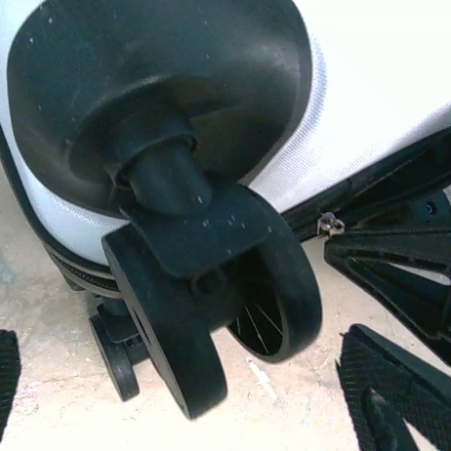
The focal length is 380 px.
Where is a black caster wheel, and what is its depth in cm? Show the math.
Pixel: (114, 355)
Opposite edges: (100, 318), (132, 397)
Apparent size = √((132 − 100)² + (397 − 318)²) = 85 px
Real size ≈ 5.1 cm
Distance from the camera = focal length × real size ÷ apparent size = 380 × 5.1 ÷ 85 = 22.8 cm
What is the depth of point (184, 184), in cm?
9.2
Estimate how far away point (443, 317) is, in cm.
17.6
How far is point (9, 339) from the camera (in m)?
0.09
